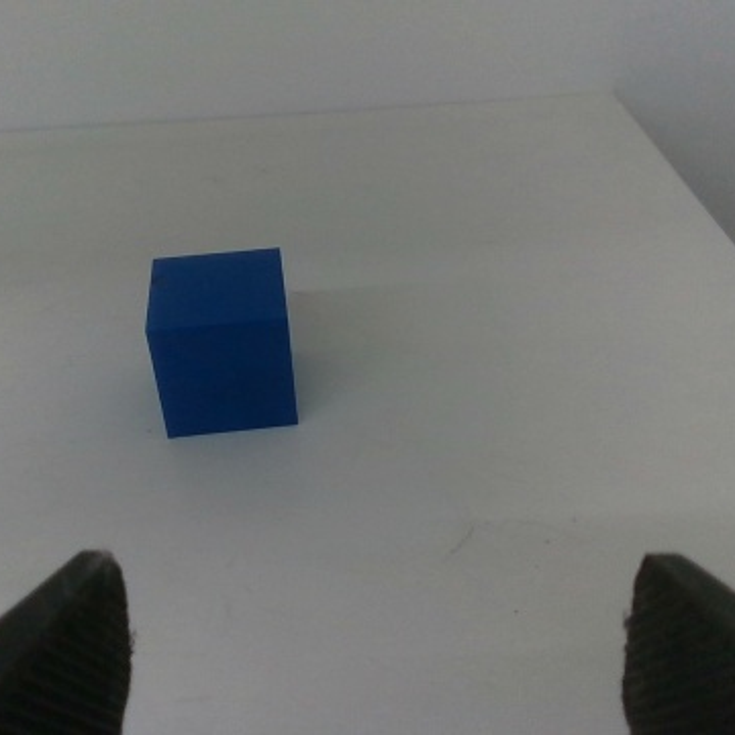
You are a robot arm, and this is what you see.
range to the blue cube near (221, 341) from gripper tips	21.8 centimetres
